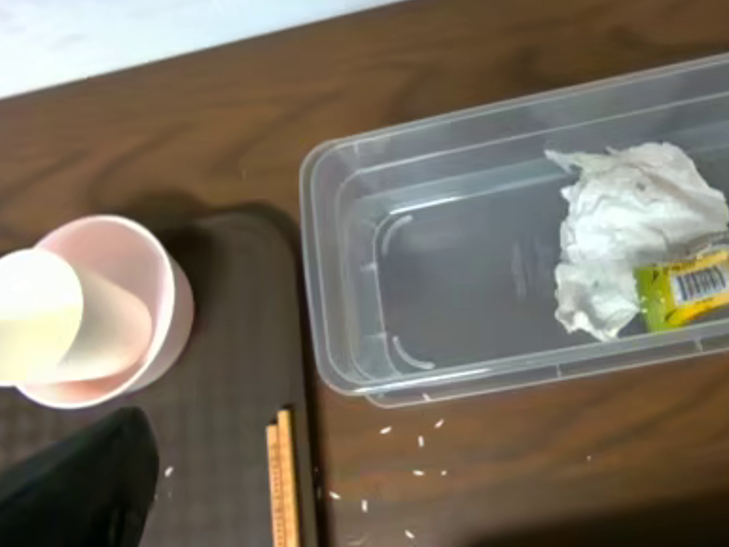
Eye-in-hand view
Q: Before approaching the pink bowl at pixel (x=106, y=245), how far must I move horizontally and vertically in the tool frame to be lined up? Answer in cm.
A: Move the gripper 22.4 cm left and 10.2 cm down.
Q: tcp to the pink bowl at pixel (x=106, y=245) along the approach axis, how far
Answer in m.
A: The pink bowl at pixel (x=106, y=245): 0.288 m.
